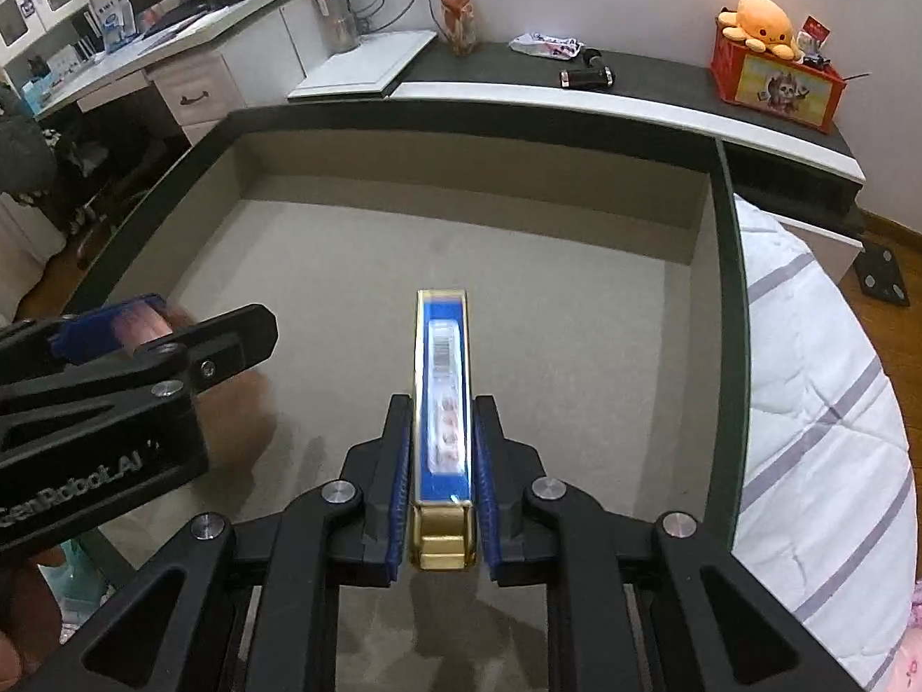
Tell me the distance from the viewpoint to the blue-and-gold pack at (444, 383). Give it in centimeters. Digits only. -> 11
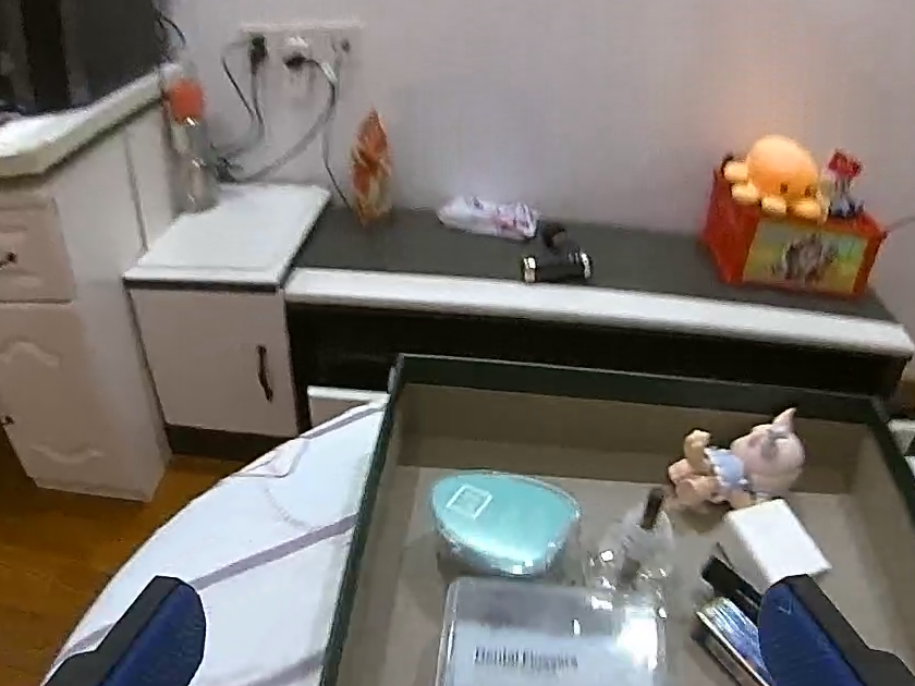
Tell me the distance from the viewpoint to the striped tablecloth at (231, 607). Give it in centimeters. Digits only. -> 28
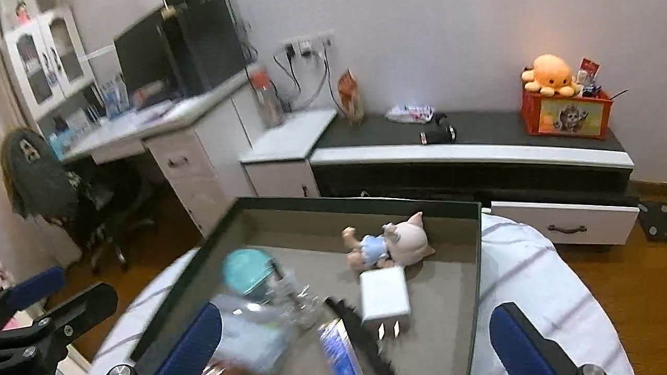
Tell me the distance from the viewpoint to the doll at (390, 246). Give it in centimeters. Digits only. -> 30
